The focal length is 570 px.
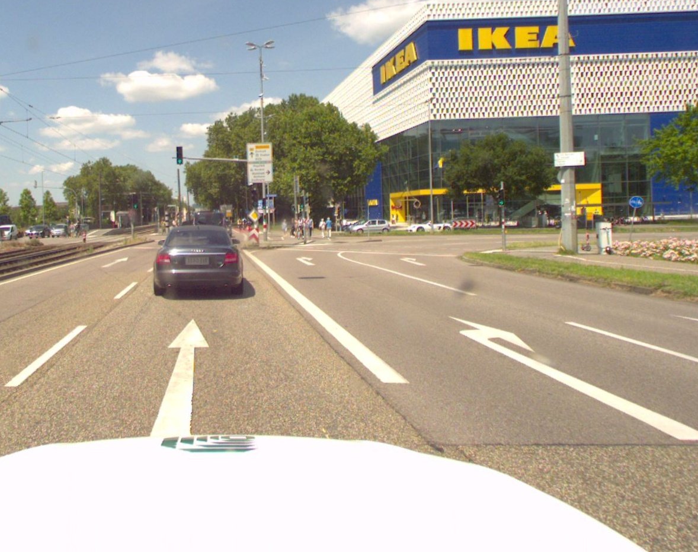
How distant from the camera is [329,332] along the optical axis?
7.90 metres

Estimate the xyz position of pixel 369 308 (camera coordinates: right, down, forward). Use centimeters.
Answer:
(22, 51, 992)

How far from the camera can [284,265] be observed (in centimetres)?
1890

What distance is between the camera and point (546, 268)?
678 inches

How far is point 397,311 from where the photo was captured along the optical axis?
31.9 feet

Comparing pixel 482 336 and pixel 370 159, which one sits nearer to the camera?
pixel 482 336

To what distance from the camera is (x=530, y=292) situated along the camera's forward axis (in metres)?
12.8

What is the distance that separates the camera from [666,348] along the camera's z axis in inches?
304

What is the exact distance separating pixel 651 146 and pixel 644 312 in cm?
7944

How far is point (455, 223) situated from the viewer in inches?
2215

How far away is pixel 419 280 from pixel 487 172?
5838 centimetres

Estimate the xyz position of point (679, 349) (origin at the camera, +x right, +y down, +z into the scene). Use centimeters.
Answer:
(349, 75, 770)

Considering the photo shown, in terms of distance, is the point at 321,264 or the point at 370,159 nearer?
the point at 321,264

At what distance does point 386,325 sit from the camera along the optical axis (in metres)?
8.48

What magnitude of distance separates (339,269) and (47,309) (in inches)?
388

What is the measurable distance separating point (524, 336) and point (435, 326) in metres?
1.09

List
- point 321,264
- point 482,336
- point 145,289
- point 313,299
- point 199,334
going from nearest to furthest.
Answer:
point 199,334 < point 482,336 < point 313,299 < point 145,289 < point 321,264

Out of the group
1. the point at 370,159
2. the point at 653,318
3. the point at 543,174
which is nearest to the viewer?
the point at 653,318

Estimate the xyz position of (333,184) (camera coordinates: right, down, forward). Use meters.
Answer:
(-2.65, -11.84, 76.88)

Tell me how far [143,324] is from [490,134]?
7145 cm

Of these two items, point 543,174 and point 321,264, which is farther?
point 543,174

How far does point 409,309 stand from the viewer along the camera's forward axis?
394 inches

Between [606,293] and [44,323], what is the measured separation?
35.0 feet
